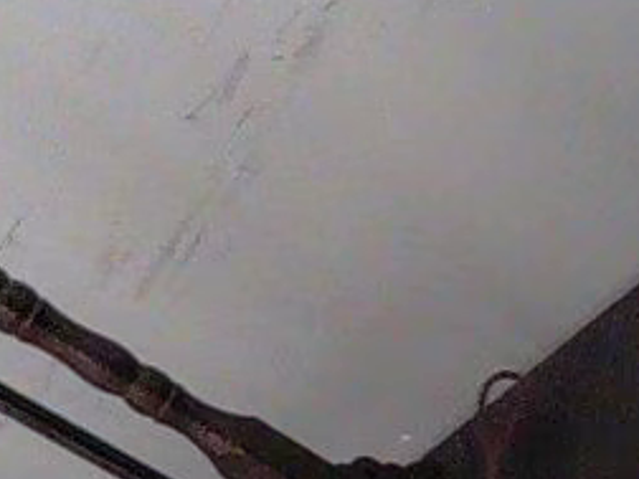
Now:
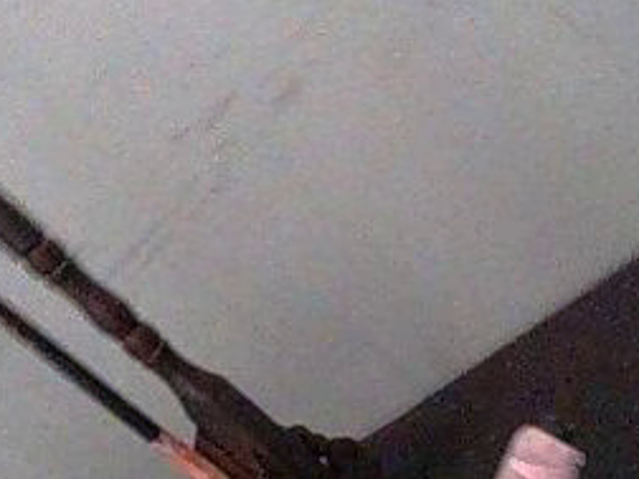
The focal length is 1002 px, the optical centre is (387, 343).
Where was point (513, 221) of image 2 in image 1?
[603, 157]
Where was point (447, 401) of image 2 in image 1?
[550, 377]
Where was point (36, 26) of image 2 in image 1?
[8, 10]
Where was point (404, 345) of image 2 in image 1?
[492, 317]
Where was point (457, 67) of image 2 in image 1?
out of view
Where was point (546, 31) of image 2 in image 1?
out of view
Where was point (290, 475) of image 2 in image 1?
out of view
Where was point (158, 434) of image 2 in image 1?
out of view
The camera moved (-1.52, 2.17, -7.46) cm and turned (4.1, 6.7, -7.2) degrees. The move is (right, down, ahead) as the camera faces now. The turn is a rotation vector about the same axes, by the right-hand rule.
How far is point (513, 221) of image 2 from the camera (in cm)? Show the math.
Same point in image 1: (603, 157)
Lens distortion: small
With the camera's turn undone = (603, 157) rotated by (-4.1, -6.7, 7.2) degrees = (498, 253)
Disparity in y = 253 - 221 = 32 px
Pixels from centre = 253 - 343 = -90 px
Depth = (focal length × move down - pixels from centre × move ahead) / disparity = (1002 × 2.17 - (-90) × (-7.46)) / 32 = (2174.34 - 671.4) / 32 = 1502.94 / 32 = 47.0 cm
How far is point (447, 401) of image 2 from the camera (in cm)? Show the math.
Same point in image 1: (550, 377)
Lens distortion: small
With the camera's turn undone = (550, 377) rotated by (-4.1, -6.7, 7.2) degrees = (422, 461)
Disparity in y = 461 - 401 = 60 px
Pixels from centre = 461 - 343 = 118 px
Depth = (focal length × move down - pixels from centre × move ahead) / disparity = (1002 × 2.17 - 118 × (-7.46)) / 60 = (2174.34 - (-880.28)) / 60 = 3054.62 / 60 = 50.9 cm
